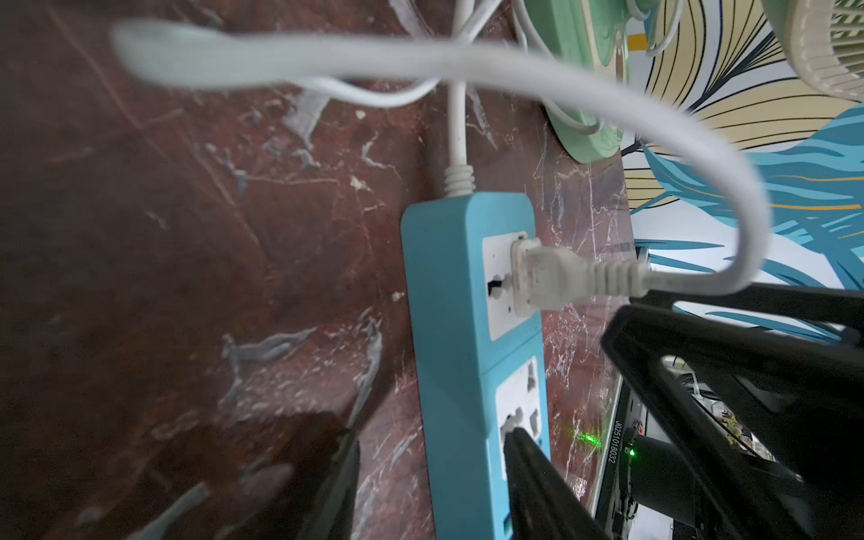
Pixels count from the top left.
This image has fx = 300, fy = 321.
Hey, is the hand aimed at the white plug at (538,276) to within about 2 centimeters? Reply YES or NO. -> NO
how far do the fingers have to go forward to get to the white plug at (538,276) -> about 3.6 centimeters
